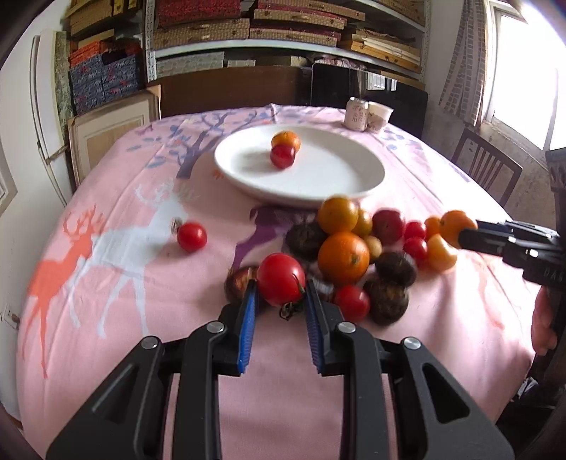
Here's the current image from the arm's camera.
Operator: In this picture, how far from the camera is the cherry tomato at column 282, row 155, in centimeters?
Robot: 29.3 cm
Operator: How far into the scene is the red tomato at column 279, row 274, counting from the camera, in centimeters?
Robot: 11.0 cm
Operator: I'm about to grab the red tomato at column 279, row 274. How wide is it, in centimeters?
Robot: 2.6 cm
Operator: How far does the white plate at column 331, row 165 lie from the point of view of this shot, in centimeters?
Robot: 34.1 cm
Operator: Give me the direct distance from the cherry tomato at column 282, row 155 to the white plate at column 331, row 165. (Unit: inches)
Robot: 3.7 in
